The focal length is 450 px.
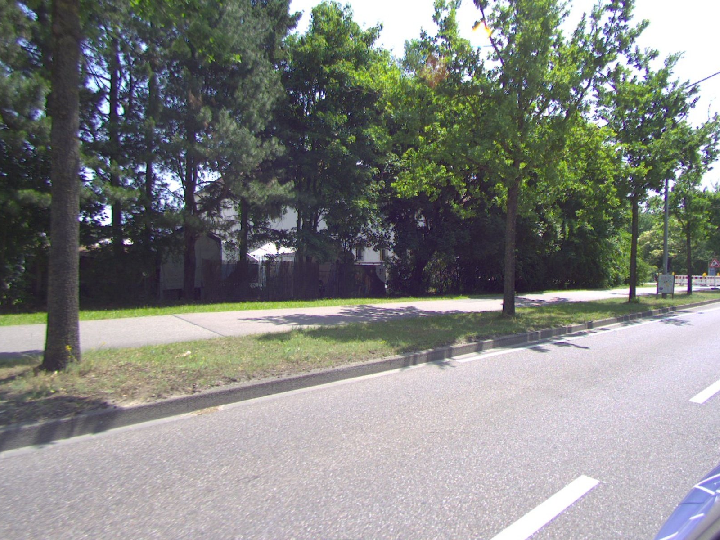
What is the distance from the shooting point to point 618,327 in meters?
11.4

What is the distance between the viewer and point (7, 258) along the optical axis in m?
14.9

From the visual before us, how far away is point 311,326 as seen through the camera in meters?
8.90

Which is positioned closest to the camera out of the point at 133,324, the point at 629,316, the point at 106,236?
the point at 133,324

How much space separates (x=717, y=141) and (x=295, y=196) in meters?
17.3

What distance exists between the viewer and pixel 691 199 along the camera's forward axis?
24877mm

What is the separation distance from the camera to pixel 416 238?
66.9 feet

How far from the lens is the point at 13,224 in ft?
47.6

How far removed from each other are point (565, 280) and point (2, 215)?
127 feet

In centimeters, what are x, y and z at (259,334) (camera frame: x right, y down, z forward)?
(-184, 112, 814)

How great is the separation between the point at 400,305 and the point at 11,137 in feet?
36.6

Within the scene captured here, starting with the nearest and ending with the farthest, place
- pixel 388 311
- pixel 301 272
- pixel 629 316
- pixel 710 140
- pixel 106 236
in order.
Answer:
pixel 388 311 → pixel 629 316 → pixel 106 236 → pixel 710 140 → pixel 301 272

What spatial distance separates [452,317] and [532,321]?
6.27 feet

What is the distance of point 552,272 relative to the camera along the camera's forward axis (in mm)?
31938

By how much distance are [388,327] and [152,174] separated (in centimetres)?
1316

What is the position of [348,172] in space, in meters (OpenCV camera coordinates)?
(-0.47, -4.00, 19.03)

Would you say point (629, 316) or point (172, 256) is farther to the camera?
point (172, 256)

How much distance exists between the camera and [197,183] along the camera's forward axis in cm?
1939

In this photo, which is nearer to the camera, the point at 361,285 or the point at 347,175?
the point at 347,175

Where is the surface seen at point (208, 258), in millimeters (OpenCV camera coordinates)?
(-7485, -550, 21924)

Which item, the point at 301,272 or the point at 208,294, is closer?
the point at 208,294

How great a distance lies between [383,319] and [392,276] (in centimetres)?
1682

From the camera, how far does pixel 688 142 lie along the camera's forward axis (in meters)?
16.2
